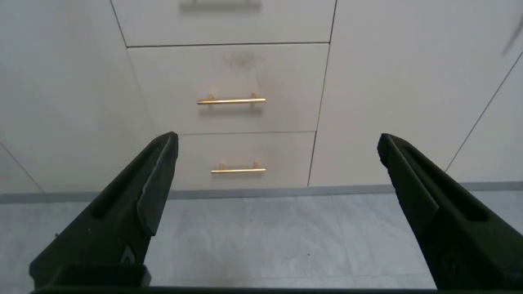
the depth at the drawer at column 230, row 72? A rough figure will do.
Answer:
60 cm
How long is the drawer at column 230, row 72, measured along its longest visible side? A rough figure will do.
Answer:
42 cm
